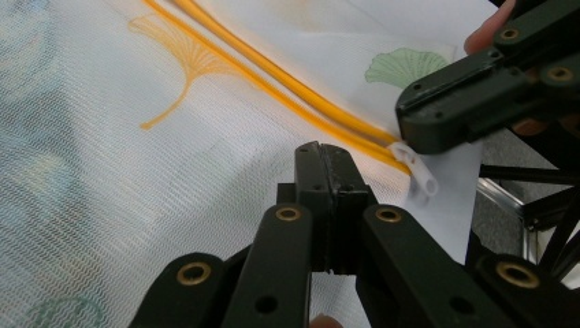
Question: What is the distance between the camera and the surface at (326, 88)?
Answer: I'd say 13.9 cm.

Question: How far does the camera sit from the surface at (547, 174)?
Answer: The surface at (547, 174) sits about 92.9 cm away.

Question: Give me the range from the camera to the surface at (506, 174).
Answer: Depth: 100.1 cm.

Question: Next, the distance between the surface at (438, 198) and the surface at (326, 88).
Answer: Looks like 7.2 cm.

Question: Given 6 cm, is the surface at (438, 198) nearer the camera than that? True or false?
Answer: false

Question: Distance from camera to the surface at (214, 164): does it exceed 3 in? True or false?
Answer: true

